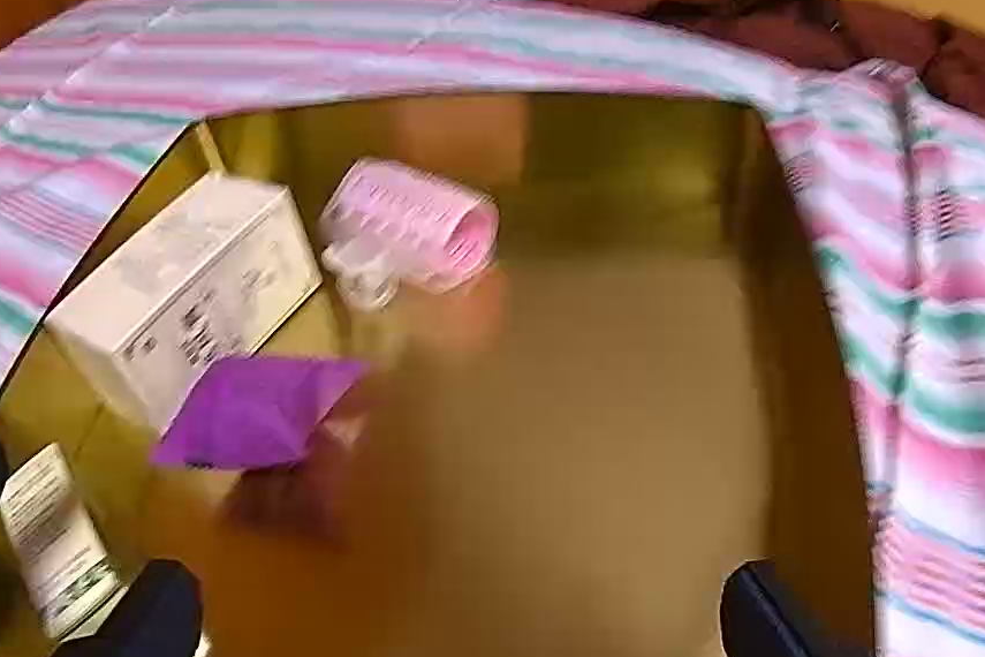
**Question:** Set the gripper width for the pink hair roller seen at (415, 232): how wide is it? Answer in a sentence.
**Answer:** To grasp the pink hair roller seen at (415, 232), the gripper must open about 73 mm.

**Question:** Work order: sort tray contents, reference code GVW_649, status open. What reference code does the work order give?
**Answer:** Reference code GVW_649

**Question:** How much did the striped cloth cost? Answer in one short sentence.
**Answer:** The photo can't tell me what the striped cloth cost.

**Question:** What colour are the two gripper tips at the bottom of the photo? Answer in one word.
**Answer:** Black

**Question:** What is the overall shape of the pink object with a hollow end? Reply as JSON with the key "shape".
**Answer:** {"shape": "cylinder"}

